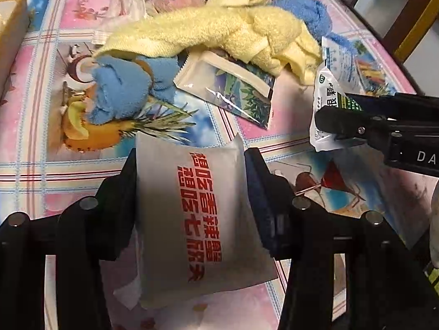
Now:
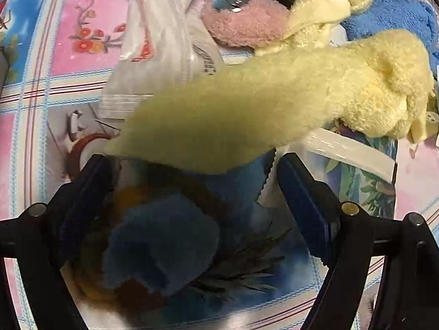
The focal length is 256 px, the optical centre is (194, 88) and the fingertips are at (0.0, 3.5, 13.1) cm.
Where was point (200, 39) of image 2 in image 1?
[151, 13]
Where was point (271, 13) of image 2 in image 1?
[193, 0]
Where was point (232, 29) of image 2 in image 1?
[169, 7]
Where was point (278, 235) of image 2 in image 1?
[191, 110]
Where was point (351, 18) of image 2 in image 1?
[249, 6]
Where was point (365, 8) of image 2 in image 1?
[262, 2]
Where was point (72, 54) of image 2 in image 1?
[74, 18]
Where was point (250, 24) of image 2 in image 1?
[180, 5]
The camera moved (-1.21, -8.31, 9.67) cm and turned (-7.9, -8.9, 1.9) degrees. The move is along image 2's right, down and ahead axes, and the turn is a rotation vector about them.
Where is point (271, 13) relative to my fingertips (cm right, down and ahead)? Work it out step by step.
In image 1: (193, 0)
Lens distortion: small
Corrected for the turn = (193, 0) rotated by (7.9, 8.9, -1.9) degrees = (231, -44)
Shift in y = -44 - 13 = -57 px
Pixels from centre = -44 - 88 = -132 px
Depth = (focal length * move down - pixels from centre * move ahead) / shift = (256 * (-8.31) - (-132) * 9.67) / (-57) = (-2127.36 - (-1276.44)) / (-57) = -850.92 / (-57) = 14.9 cm
Right of the camera ≈ 4.8 cm
Down from the camera ≈ -4.6 cm
Offset = (right, down, depth) - fingertips = (4.8, -4.6, 14.9) - (0.0, 3.5, 13.1) = (4.8, -8.1, 1.8) cm
Between the fingers? no
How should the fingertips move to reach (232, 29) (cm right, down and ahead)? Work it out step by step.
In image 1: (169, 7)
Lens distortion: too large to triangulate
Depth by eye ≈ 14.6 cm
Right of the camera = (x - centre x) * depth / focal length = (232 - 194) * 14.6 / 256 = 2.2 cm
Down from the camera = (y - centre y) * depth / focal length = (29 - 88) * 14.6 / 256 = -3.4 cm
Offset = (right, down, depth) - fingertips = (2.2, -3.4, 14.6) - (0.0, 3.5, 13.1) = (2.2, -6.9, 1.5) cm
Between the fingers? no
